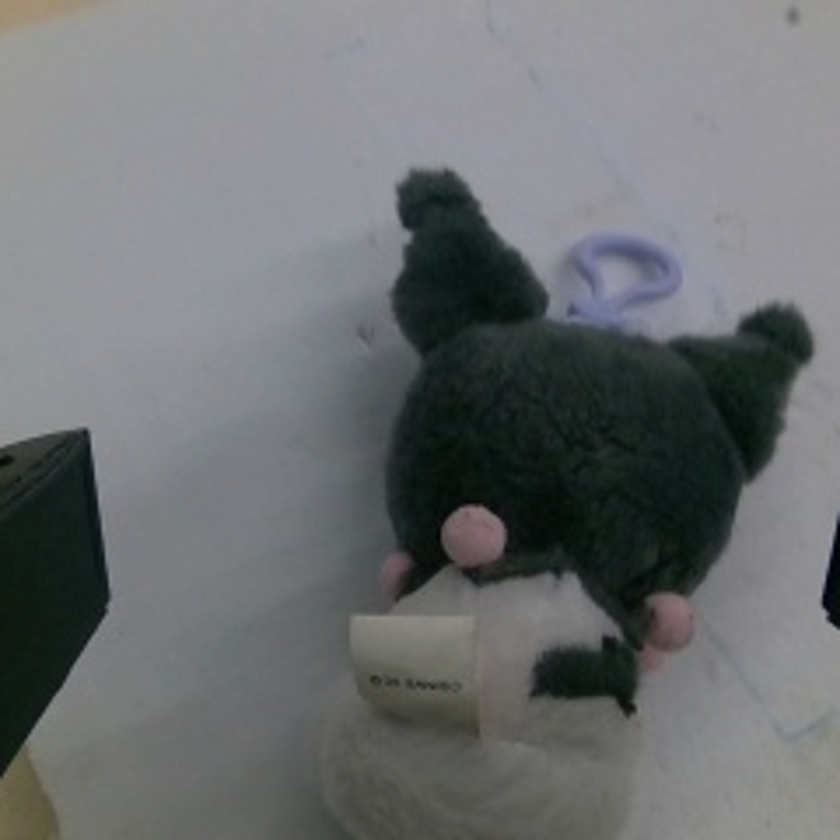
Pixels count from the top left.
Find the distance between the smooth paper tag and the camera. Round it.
0.11m.
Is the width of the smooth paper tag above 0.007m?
Yes.
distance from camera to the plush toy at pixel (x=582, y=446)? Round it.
0.13m.
